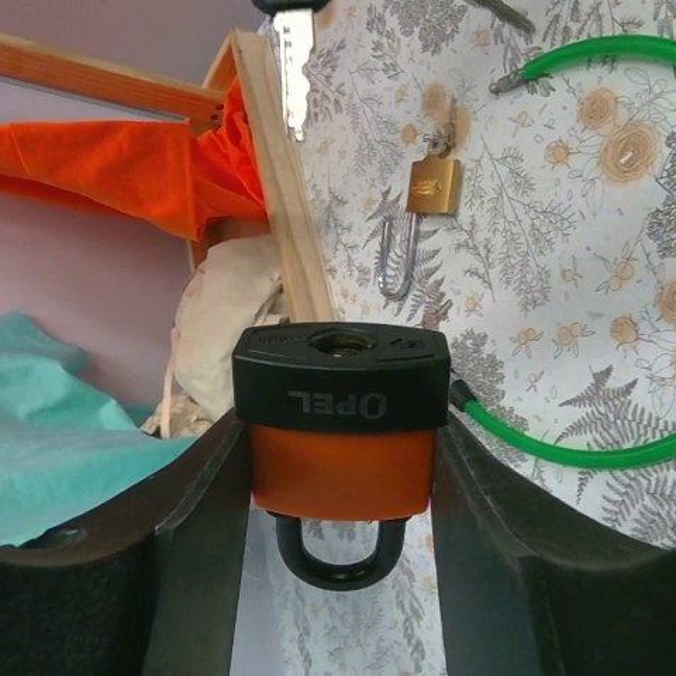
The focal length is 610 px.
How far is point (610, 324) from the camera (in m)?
0.401
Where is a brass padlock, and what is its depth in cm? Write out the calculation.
Location: (435, 179)
Endpoints: (431, 213), (439, 157)
Size in pixels = √((439 − 431)² + (213 − 157)²) = 57 px
Actual size ≈ 4.7 cm
Distance = focal length × actual size / size in pixels = 610 × 4.7 / 57 = 50.3 cm
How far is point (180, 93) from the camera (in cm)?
80.8
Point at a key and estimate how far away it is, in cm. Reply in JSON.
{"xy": [295, 95], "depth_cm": 73.7}
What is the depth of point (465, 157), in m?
0.510
